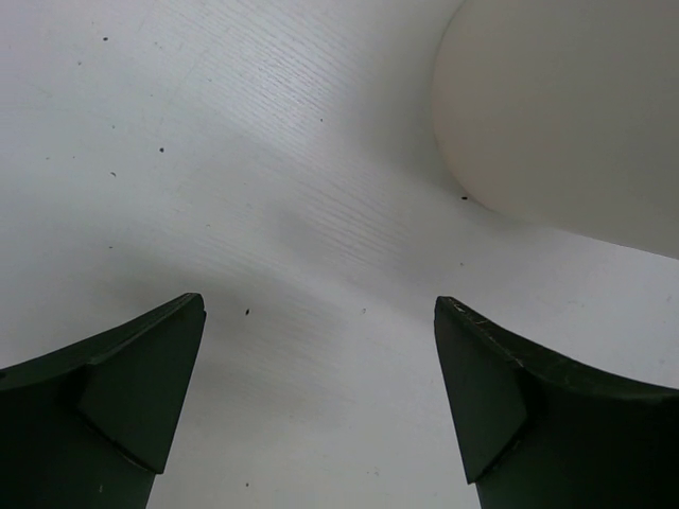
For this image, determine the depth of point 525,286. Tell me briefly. It's roughly 0.297 m from the lens.
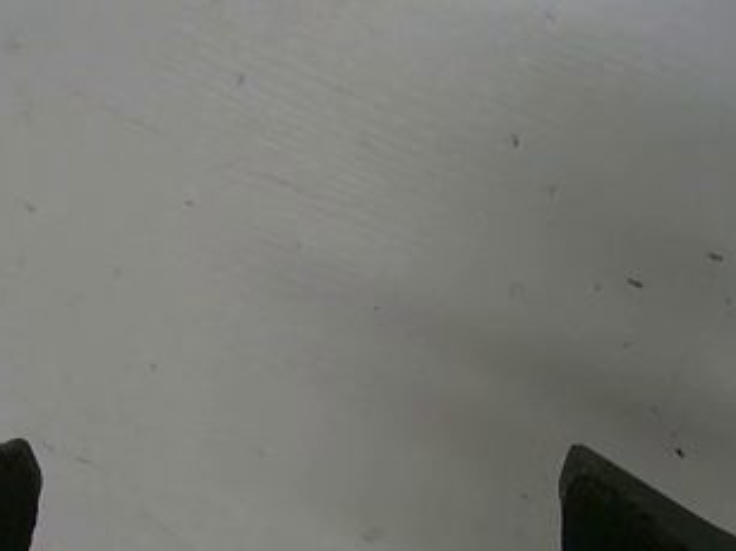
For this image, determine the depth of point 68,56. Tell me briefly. It's roughly 0.295 m from the lens.
